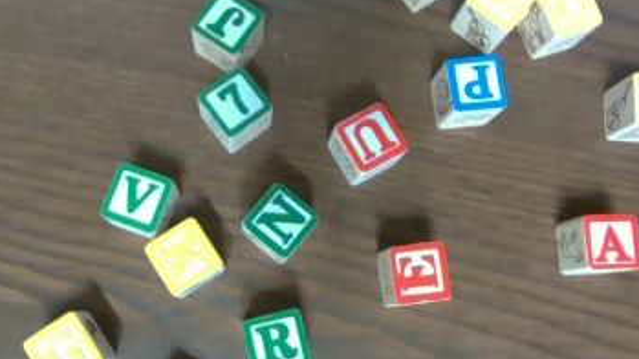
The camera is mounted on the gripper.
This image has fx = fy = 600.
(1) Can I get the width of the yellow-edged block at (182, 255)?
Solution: approx. 1.2 inches
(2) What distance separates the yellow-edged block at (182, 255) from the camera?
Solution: approx. 11.9 inches
